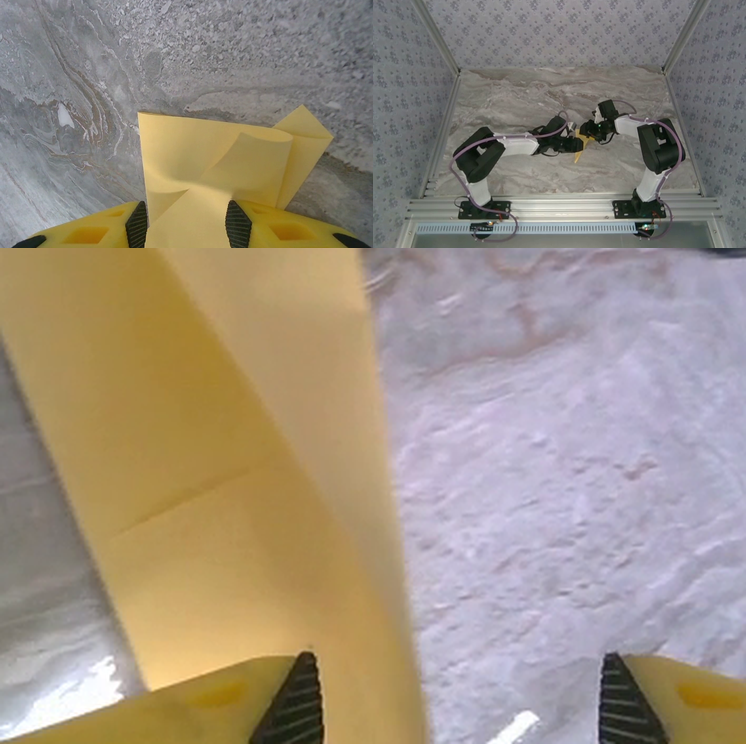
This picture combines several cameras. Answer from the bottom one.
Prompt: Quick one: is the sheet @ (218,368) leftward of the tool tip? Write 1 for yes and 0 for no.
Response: 1

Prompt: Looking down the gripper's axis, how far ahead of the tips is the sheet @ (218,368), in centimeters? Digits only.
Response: 4.1

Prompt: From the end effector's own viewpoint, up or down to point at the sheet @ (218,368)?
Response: up

